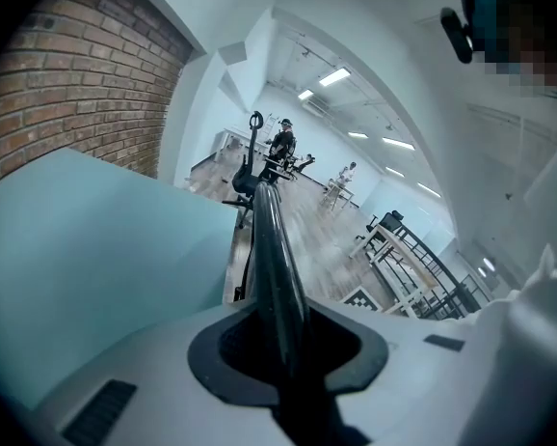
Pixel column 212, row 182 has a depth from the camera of 2.23 metres.
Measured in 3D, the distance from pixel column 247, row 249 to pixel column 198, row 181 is 1.40 metres.
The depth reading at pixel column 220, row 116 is 2.37 metres.
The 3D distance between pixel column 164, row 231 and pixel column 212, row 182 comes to 2.21 metres.
